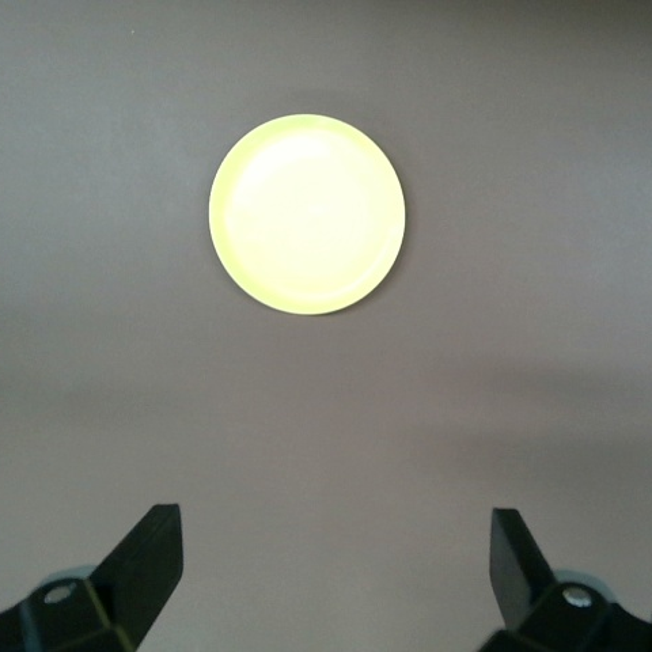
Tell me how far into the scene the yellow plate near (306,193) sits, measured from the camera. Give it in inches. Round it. Close to 20 inches.
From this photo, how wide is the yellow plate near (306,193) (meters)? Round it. 0.19 meters, roughly.
